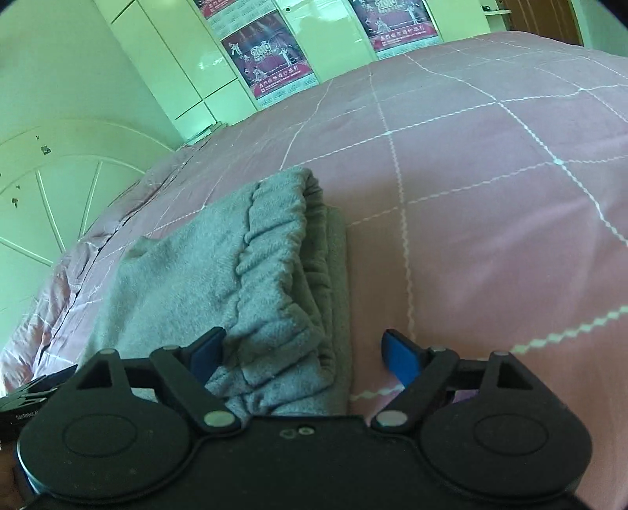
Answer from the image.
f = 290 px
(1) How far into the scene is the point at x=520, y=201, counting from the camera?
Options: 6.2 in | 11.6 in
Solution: 6.2 in
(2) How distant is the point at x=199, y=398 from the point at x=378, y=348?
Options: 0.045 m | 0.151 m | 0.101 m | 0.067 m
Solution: 0.101 m
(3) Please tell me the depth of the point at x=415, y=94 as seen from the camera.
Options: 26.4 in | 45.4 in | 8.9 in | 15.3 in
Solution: 15.3 in
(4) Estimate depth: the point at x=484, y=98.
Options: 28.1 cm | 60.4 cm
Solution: 28.1 cm
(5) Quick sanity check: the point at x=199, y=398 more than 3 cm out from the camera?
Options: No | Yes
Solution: Yes
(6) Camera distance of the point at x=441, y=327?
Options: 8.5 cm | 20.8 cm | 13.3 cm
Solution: 13.3 cm
